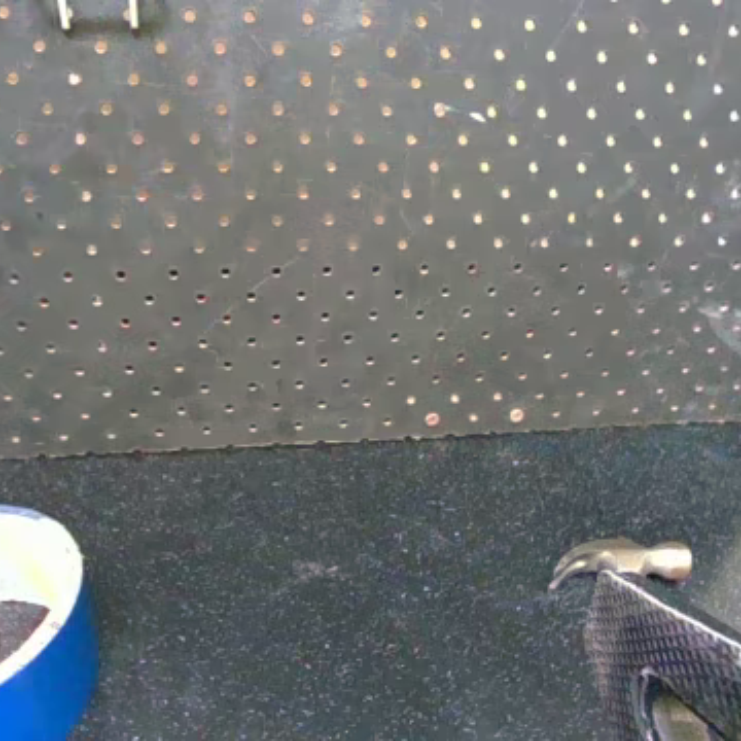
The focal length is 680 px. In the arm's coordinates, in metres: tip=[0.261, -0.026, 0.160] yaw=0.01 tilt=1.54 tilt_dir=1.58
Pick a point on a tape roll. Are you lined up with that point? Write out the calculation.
Tape roll: pixel (36, 562)
Spot straight below the gripper: below the image
Offset right in the image ≈ -0.103 m
Offset up in the image ≈ 0.125 m
Image right, in the arm's axes = (cos(yaw), sin(yaw)) = (cos(0.01), sin(0.01)) = (1.000, 0.010)
Image up, in the arm's axes = (-sin(yaw), cos(yaw)) = (-0.010, 1.000)
Move = offset right × image right + offset up × image up = -0.103 × (1.000, 0.010) + 0.125 × (-0.010, 1.000) = (-0.104, 0.124) m
New position = tip + move = (0.261, -0.026) + (-0.104, 0.124) = (0.157, 0.098) m
Length of the move = √((-0.104)² + 0.124²) = 0.162 m
Lined up (within 0.02 m)? 0.162 ≥ 0.02, so no
